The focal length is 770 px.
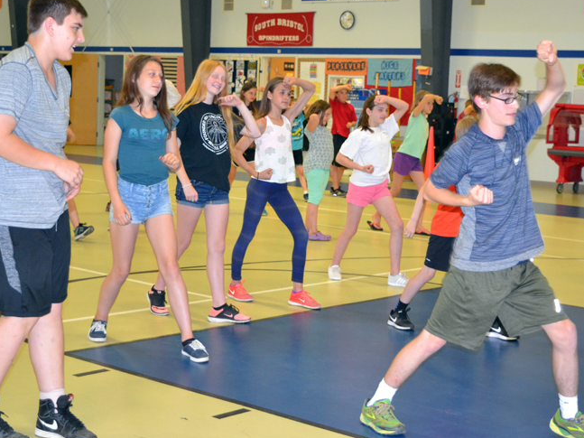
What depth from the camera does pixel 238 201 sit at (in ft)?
44.5

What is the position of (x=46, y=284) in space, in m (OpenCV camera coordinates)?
(-1.06, 0.28, 3.35)

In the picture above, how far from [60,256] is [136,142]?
58.2 inches

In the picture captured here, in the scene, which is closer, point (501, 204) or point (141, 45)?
point (501, 204)

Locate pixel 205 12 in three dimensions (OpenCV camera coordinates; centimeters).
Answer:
(-257, -613, 2279)

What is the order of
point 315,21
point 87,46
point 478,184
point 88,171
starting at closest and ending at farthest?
1. point 478,184
2. point 88,171
3. point 315,21
4. point 87,46

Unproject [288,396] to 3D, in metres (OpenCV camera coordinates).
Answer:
(-0.02, 0.98, 4.26)

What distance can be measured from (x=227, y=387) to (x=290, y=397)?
0.38m

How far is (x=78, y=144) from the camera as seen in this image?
2653cm

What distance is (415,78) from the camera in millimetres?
19414

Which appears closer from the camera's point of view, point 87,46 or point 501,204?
point 501,204

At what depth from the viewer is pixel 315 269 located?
26.5 feet

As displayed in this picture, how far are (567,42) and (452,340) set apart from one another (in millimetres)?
15700

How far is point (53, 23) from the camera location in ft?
10.7

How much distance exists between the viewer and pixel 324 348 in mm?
5241

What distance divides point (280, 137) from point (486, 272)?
3.15m

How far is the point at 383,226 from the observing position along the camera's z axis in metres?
11.6

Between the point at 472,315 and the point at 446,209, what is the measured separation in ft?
6.58

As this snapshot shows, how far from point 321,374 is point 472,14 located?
15.6m

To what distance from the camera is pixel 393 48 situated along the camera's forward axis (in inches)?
780

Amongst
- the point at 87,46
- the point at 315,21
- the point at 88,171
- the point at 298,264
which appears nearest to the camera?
the point at 298,264

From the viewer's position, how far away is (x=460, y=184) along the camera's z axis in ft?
12.3

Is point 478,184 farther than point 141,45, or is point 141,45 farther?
point 141,45
